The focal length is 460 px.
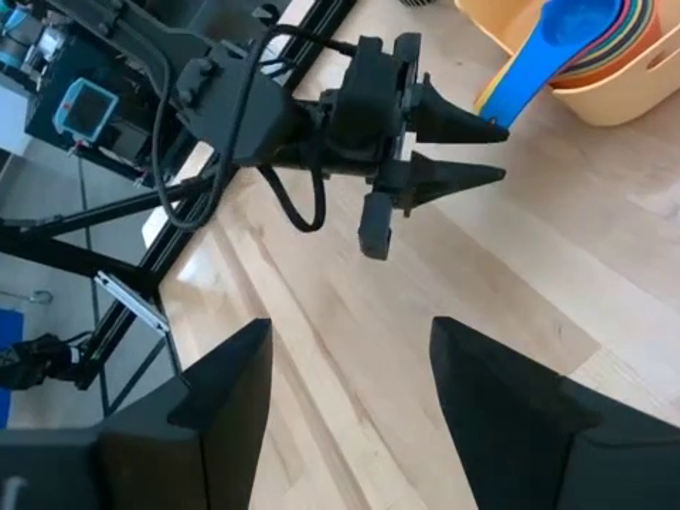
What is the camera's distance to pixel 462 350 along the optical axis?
0.289ft

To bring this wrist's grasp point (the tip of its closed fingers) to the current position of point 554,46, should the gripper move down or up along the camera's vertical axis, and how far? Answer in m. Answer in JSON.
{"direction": "up", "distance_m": 0.156}

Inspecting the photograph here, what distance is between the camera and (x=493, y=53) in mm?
483

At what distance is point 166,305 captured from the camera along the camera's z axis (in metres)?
0.766

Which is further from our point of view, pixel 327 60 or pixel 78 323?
pixel 78 323

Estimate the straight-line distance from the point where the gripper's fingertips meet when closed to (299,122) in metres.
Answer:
0.271

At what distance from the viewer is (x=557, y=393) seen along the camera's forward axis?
70 millimetres

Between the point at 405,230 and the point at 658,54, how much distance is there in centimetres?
24.5

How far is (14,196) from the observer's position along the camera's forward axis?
4.840 m

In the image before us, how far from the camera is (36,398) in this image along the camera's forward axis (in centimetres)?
319.4

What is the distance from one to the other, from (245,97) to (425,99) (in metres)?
0.141

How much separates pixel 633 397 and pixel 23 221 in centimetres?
76.2

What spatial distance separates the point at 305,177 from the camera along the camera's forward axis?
2.052 ft

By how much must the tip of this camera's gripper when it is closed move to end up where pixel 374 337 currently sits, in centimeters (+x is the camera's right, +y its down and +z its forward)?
(3.2, 6.5, 35.7)

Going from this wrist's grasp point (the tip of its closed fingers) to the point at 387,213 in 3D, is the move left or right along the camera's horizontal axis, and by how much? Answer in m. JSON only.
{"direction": "right", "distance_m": 0.031}

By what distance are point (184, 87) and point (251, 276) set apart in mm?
353

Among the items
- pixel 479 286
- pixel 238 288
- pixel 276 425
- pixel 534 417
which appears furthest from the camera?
pixel 238 288

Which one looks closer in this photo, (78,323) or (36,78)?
(36,78)

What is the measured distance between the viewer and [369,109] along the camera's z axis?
0.311 meters

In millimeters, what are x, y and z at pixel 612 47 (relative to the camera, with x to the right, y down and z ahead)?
(169, -129, 297)

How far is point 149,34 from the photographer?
356mm

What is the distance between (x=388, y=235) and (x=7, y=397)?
3627mm

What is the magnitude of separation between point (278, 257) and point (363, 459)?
0.920 ft

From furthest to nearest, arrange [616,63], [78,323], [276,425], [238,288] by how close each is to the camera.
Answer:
[78,323]
[238,288]
[276,425]
[616,63]

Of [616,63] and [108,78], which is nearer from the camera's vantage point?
[616,63]

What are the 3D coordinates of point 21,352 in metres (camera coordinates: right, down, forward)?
(-0.560, 0.171, 0.755)

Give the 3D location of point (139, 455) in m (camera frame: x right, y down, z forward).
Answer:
(-0.019, 0.019, 0.041)
